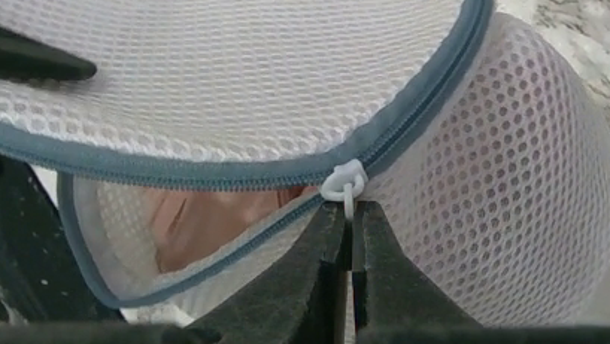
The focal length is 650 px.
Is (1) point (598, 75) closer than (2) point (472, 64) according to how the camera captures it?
No

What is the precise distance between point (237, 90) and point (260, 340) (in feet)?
0.292

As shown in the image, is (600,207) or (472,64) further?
(600,207)

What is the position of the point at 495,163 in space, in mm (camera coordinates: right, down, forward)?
(51, -2, 169)

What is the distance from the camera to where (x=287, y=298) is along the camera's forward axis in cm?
9.0

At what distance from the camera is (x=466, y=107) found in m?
0.164

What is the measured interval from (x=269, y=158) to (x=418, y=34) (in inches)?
2.08

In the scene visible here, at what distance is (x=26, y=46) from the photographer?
159 mm

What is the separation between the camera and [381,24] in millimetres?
166

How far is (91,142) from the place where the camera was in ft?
0.476

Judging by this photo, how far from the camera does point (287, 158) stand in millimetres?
140

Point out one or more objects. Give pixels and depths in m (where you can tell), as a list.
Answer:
- grey-blue zip ring (191, 167)
- laundry bag (518, 157): 0.171 m

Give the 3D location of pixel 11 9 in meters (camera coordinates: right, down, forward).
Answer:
(-0.078, -0.044, 0.180)

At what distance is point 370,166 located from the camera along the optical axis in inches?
5.62

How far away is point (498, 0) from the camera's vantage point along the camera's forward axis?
0.286 metres

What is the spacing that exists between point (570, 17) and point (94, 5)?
19.5cm

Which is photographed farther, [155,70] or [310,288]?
[155,70]

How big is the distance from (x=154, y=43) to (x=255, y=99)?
0.115 feet
